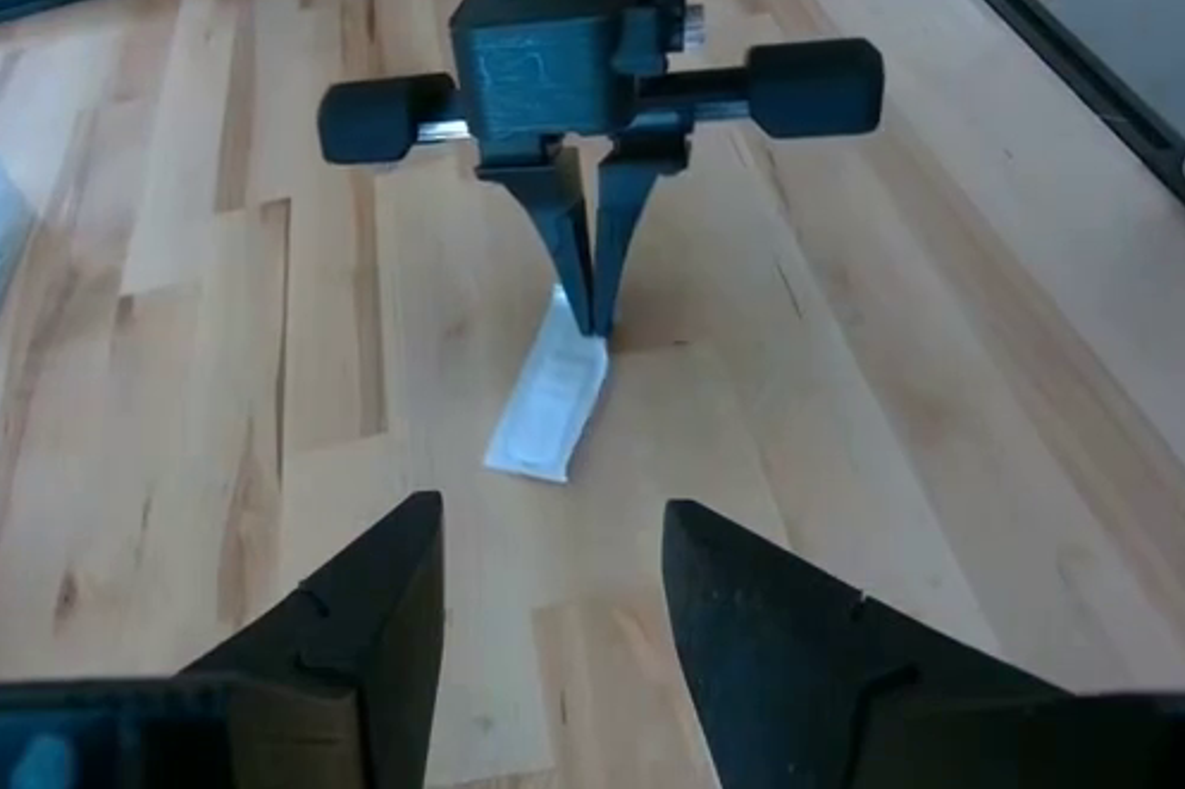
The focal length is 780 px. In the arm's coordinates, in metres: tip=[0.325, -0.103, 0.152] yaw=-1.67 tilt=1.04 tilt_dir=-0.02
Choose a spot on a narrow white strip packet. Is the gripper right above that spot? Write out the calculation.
Narrow white strip packet: pixel (561, 380)
Going straight down, the gripper lands at: (599, 777)
Offset right in the picture ≈ -0.001 m
Offset up in the picture ≈ 0.140 m
Picture right, in the arm's axes = (cos(yaw), sin(yaw)) = (cos(-1.67), sin(-1.67)) = (-0.099, -0.995)
Picture up, in the arm's axes = (-sin(yaw), cos(yaw)) = (0.995, -0.099)
Move = offset right * picture right + offset up * picture up = -0.001 * (-0.099, -0.995) + 0.140 * (0.995, -0.099) = (0.139, -0.013) m
Goal = tip + move = (0.325, -0.103) + (0.139, -0.013) = (0.464, -0.116) m
Distance to move = sqrt(0.139^2 + (-0.013)^2) = 0.140 m
Lined up (within 0.02 m)? 0.140 >= 0.02, so no
